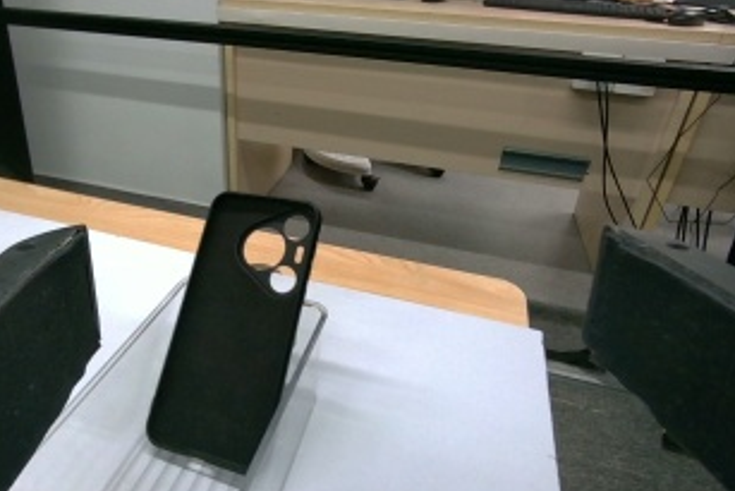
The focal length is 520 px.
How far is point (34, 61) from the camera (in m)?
1.706
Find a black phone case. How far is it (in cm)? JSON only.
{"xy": [235, 326], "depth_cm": 32.5}
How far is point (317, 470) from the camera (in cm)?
30.3
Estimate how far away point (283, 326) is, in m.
0.318
